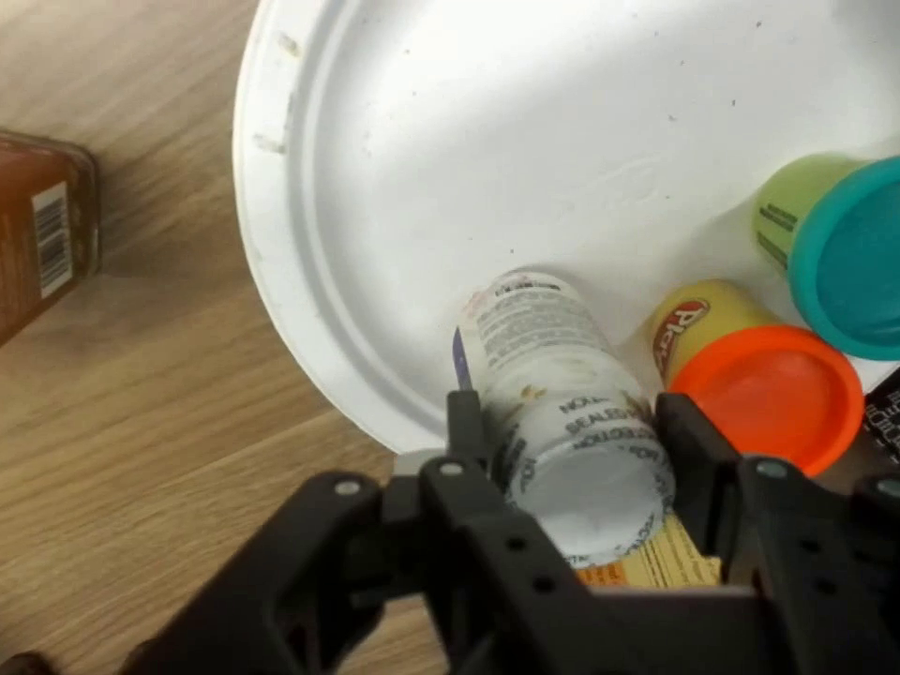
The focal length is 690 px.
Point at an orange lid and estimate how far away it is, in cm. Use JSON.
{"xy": [769, 381], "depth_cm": 18.3}
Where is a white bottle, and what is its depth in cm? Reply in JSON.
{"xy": [581, 467], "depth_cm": 14.7}
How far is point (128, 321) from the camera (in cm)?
23.7
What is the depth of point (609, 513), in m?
0.153
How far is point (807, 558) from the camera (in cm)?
9.4
